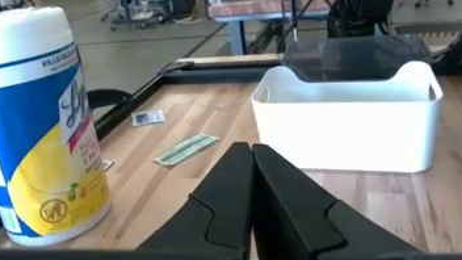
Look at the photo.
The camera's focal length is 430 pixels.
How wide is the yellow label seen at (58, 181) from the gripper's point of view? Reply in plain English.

Width-wise, the yellow label seen at (58, 181) comes in at 8 cm.

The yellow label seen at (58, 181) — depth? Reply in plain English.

Along the camera's viewing axis, the yellow label seen at (58, 181) is 38 cm out.

